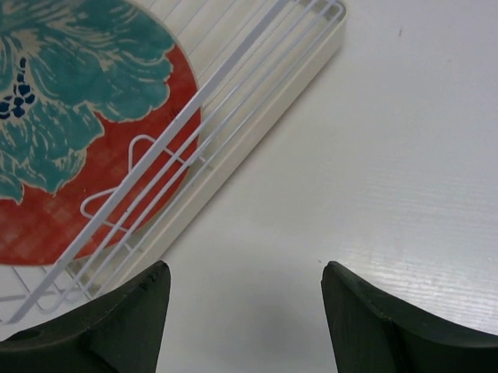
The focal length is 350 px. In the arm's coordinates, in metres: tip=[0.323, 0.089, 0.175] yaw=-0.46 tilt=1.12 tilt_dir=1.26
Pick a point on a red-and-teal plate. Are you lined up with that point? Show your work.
Red-and-teal plate: at (50, 133)
Where the gripper would land if lowered straight down: (308, 288)
Gap right in the image ≈ -0.153 m
Gap up in the image ≈ 0.105 m
Image right, in the arm's axes = (cos(yaw), sin(yaw)) = (cos(-0.46), sin(-0.46)) = (0.896, -0.444)
Image up, in the arm's axes = (-sin(yaw), cos(yaw)) = (0.444, 0.896)
Move = gap right * image right + gap up * image up = -0.153 * (0.896, -0.444) + 0.105 * (0.444, 0.896) = (-0.090, 0.162) m
New position = tip + move = (0.323, 0.089) + (-0.090, 0.162) = (0.233, 0.251) m
Length of the move = sqrt((-0.090)^2 + 0.162^2) = 0.185 m
Lined up (within 0.02 m)? 0.185 >= 0.02, so no
